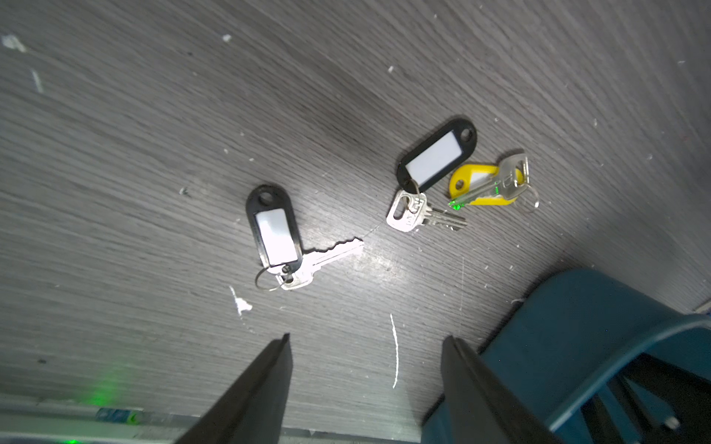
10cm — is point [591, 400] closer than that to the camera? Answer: no
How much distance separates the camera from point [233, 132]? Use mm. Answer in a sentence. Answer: Measured from the camera, point [233, 132] is 112mm away.
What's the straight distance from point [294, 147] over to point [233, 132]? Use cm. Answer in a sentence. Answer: In the real scene, point [294, 147] and point [233, 132] are separated by 2.7cm, point to point.
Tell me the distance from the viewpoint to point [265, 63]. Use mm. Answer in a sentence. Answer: Point [265, 63] appears at a camera distance of 104mm.
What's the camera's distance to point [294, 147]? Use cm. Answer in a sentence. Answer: The estimated depth of point [294, 147] from the camera is 11.9cm.
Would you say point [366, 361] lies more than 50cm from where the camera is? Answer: no
